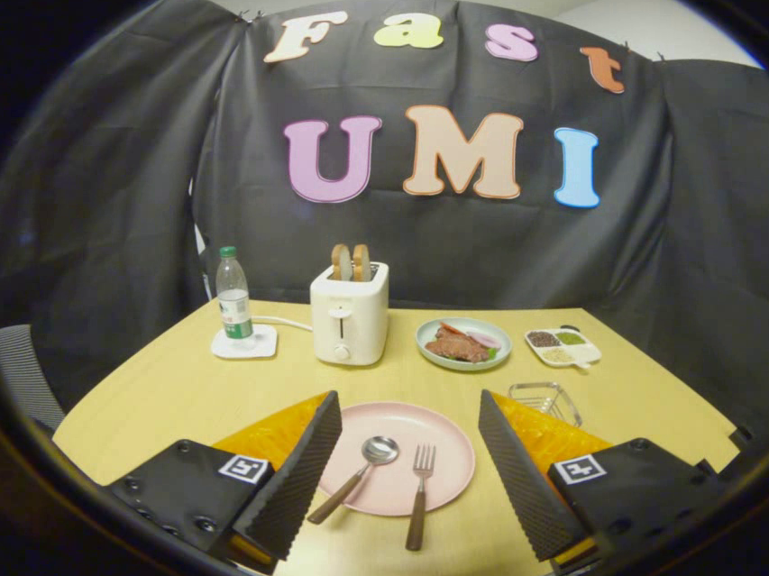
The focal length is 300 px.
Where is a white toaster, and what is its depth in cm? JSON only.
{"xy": [348, 303], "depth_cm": 45.6}
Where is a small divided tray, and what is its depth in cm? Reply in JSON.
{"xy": [561, 346], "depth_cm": 56.8}
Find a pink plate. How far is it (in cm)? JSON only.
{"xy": [408, 423], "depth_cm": 35.4}
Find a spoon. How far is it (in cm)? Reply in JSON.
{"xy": [380, 447], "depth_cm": 30.4}
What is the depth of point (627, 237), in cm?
83.5
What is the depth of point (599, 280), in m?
0.867
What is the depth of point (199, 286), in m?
0.798
